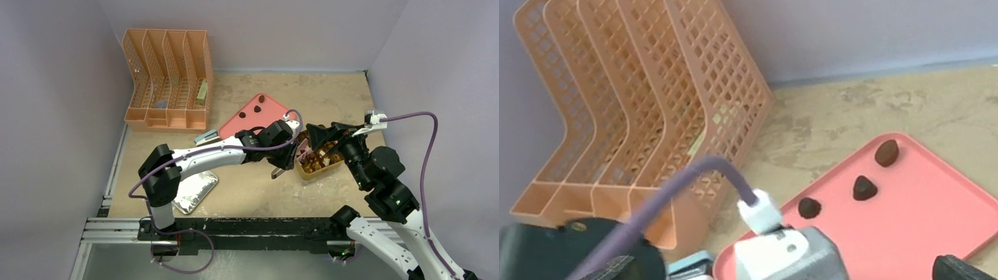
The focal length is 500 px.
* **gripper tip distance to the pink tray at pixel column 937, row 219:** 442 mm
